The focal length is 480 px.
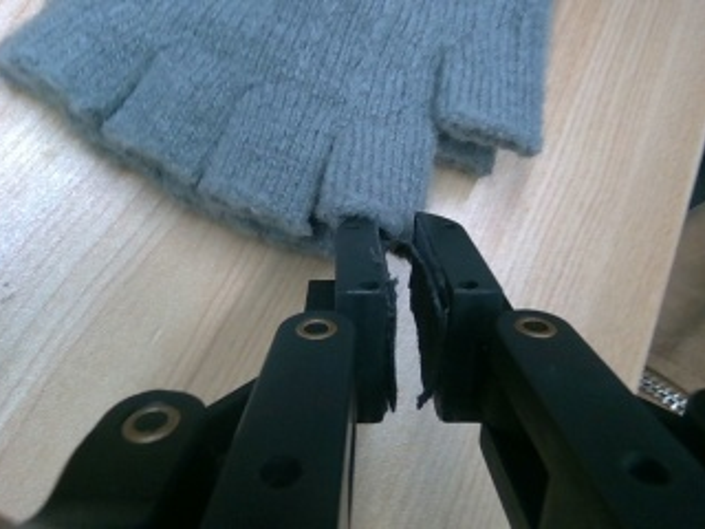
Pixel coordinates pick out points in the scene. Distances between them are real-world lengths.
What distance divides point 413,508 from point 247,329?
5.8 cm

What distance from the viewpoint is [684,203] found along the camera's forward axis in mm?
152

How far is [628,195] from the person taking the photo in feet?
0.484

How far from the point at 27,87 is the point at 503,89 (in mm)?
116

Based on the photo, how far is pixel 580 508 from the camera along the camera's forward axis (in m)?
0.049

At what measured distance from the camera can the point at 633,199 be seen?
14.7 centimetres

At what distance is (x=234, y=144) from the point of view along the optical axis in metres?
0.113

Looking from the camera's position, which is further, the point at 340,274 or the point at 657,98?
the point at 657,98

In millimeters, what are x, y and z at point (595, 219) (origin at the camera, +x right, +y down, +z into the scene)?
(74, -14, 143)

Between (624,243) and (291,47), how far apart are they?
112mm

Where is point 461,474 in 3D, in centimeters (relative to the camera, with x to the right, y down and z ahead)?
(2.7, 5.2, 11.8)

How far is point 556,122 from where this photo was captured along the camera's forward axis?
0.480 ft

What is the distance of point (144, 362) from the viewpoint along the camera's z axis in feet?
0.348

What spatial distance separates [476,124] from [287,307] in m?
0.067

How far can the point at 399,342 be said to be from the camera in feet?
0.356

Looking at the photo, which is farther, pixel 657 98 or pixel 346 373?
pixel 657 98

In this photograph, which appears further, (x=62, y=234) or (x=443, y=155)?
(x=443, y=155)

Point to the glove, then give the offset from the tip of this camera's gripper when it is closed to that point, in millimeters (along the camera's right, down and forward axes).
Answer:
[316,100], offset (-16, -37, 13)
